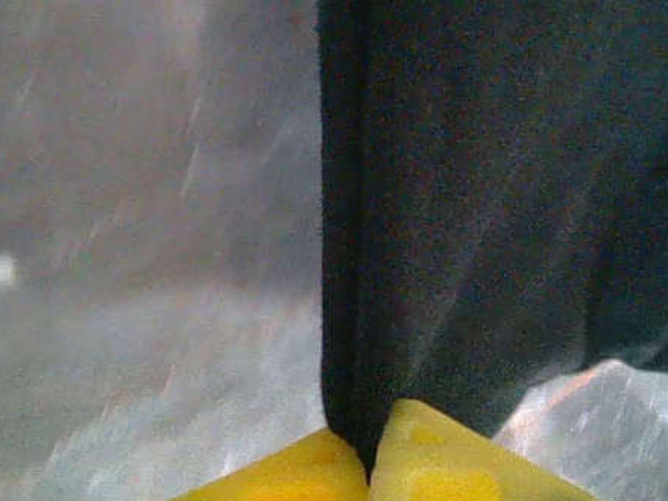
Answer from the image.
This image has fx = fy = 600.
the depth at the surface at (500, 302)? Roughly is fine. 16 centimetres
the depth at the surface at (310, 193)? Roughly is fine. 11 centimetres
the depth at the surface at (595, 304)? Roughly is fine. 19 centimetres
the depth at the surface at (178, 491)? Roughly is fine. 13 centimetres
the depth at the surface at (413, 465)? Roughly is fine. 7 centimetres
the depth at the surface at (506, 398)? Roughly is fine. 18 centimetres
